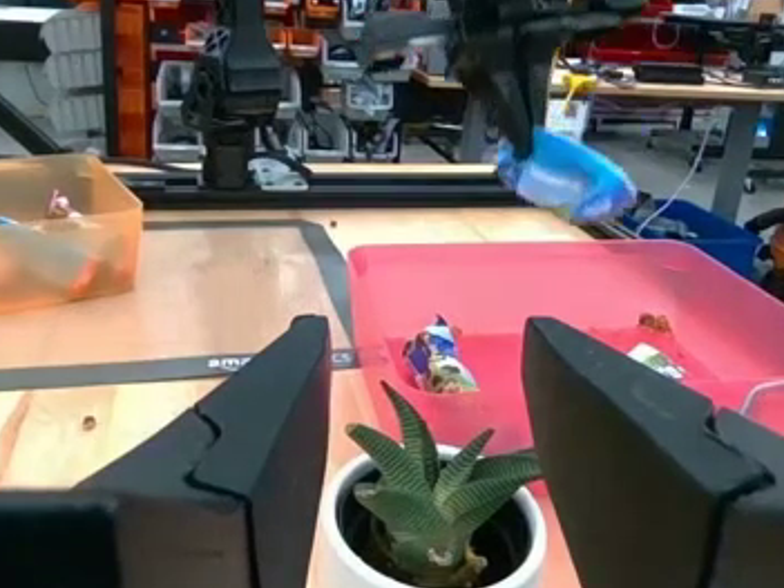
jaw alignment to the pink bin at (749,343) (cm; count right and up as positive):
(+24.8, -18.7)
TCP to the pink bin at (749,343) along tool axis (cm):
32.2
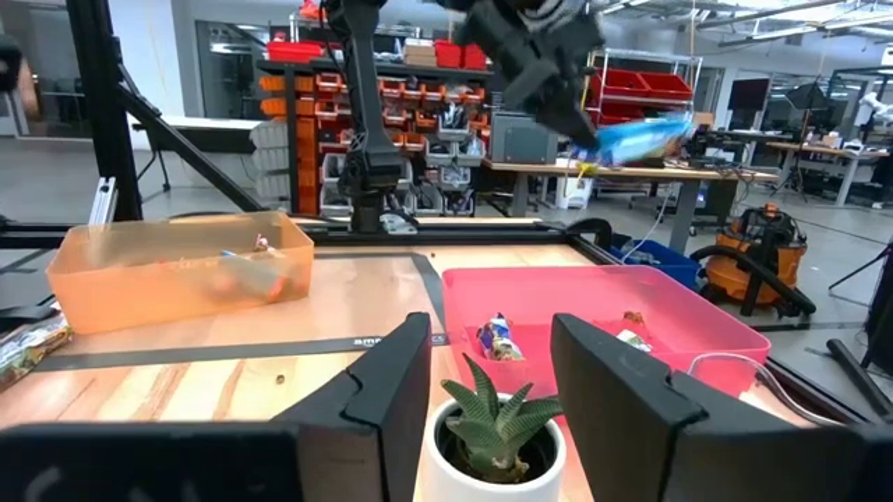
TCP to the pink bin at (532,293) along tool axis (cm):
37.2
